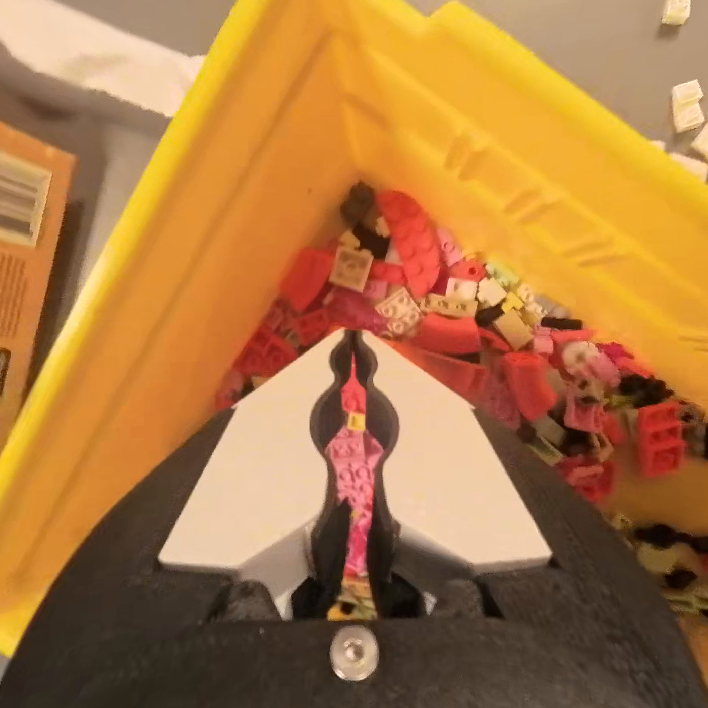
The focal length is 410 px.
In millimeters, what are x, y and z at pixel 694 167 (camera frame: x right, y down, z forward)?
(137, -74, 166)

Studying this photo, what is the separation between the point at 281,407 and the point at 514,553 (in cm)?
5.7

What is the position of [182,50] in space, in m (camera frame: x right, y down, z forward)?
(-0.074, -0.130, 0.185)

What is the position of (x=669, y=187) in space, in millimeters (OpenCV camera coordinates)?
(62, -32, 81)

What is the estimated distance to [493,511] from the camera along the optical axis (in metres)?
0.071

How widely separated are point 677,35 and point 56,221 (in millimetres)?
269

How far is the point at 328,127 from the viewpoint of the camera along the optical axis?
139mm

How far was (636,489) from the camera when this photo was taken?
0.608 feet

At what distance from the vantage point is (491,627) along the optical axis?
0.050m

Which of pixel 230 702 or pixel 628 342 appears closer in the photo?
pixel 230 702

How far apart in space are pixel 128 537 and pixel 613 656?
0.074m

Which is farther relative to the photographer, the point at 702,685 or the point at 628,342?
the point at 628,342

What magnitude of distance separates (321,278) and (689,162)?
0.156m

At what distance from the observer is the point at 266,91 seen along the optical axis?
0.336 ft

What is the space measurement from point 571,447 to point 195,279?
16.8cm

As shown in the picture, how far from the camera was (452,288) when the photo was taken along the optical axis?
179 millimetres

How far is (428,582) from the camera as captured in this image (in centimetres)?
6.8

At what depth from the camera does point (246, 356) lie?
0.634 ft

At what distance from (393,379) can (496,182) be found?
66 millimetres

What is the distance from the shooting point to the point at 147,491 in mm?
74
